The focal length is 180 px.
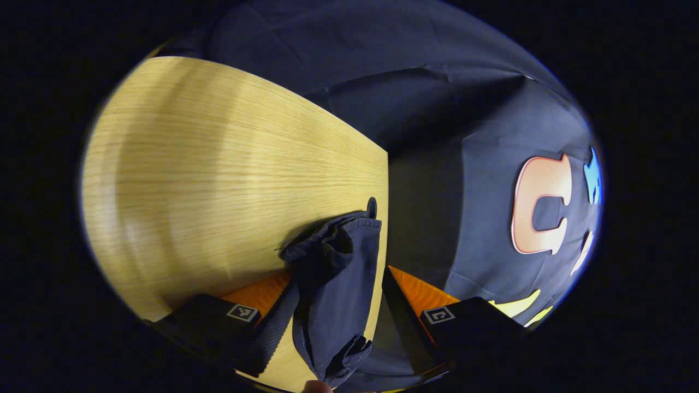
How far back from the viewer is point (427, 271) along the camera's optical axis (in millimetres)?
363

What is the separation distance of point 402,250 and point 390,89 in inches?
18.32

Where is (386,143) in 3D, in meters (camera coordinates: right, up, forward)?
(0.101, 0.170, 0.429)

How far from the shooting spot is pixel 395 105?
1.228 ft

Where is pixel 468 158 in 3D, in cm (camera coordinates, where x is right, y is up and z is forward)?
(24.9, 9.8, 29.2)

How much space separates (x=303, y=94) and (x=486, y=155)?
1.632 ft

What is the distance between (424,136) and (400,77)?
0.182 meters

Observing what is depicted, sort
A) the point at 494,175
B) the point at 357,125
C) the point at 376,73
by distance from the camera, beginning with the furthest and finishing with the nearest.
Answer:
the point at 357,125 > the point at 376,73 > the point at 494,175

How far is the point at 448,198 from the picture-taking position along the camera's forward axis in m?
0.327

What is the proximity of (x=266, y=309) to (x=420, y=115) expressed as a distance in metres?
0.472

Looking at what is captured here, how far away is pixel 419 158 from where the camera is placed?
1.221 ft

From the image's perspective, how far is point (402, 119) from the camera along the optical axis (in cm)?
38.4

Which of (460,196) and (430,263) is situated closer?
(460,196)

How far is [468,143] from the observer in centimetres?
28.9

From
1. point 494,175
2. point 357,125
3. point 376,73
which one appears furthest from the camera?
point 357,125

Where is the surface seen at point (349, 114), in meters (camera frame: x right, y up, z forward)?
(0.003, 0.271, 0.436)

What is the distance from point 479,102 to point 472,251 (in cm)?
39.3

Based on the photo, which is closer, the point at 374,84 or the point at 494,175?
the point at 494,175

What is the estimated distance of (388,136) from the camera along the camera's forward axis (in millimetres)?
421

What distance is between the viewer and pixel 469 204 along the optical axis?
0.989 ft

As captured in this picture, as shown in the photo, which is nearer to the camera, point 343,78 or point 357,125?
point 343,78

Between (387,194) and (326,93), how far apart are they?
360 mm

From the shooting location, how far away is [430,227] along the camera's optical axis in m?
0.359
